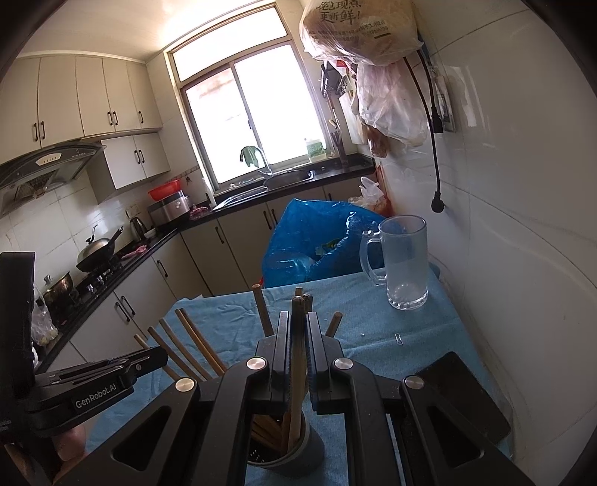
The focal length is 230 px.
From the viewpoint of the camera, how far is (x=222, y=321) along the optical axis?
19.12 inches

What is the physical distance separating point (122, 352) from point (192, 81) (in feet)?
7.420

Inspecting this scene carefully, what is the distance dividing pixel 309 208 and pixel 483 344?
646mm

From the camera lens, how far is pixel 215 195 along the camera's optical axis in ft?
6.481

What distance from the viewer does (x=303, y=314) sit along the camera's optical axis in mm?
119

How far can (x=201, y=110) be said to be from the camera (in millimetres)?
1764

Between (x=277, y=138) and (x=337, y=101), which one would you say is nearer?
(x=337, y=101)

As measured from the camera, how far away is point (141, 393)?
0.311 meters

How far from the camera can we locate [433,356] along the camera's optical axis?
0.259 m

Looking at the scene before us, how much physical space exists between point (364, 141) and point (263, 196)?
76.4 cm

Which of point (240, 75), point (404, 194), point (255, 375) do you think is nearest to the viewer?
point (255, 375)

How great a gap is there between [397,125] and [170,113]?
6.878ft

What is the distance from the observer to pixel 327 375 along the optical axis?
71 millimetres

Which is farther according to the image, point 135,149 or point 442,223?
point 135,149

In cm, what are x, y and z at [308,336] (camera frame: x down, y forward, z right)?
(4.2, 9.7, 0.5)

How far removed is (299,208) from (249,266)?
1.007 meters

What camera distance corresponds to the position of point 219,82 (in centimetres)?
164.0

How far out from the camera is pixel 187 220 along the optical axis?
162.7 centimetres

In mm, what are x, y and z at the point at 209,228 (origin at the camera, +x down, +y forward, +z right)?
(-112, 1540, -627)

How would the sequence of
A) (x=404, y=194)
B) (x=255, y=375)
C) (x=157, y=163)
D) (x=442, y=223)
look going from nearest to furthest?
(x=255, y=375) → (x=442, y=223) → (x=404, y=194) → (x=157, y=163)

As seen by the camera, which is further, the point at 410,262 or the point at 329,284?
the point at 329,284

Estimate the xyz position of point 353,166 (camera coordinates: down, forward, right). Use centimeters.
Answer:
(-50.5, 142.5, 36.4)

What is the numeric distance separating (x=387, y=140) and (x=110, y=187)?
1782 mm
